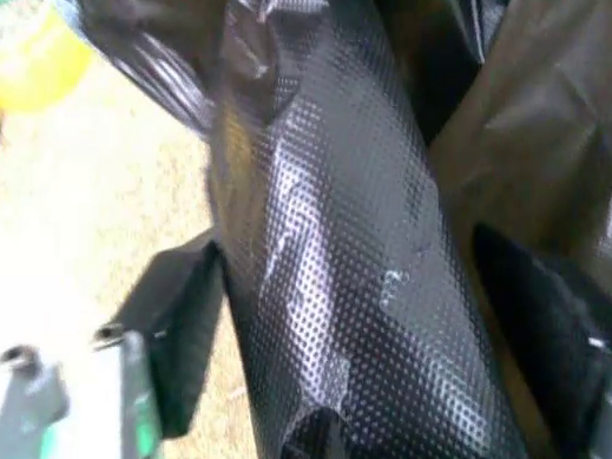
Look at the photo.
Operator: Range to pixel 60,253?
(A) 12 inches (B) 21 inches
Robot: (A) 12 inches
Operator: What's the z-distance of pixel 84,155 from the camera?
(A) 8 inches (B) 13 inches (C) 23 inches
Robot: (B) 13 inches
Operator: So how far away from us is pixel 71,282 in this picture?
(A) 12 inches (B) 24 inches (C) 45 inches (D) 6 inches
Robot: (A) 12 inches
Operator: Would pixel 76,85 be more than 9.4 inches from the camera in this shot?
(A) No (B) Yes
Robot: (B) Yes
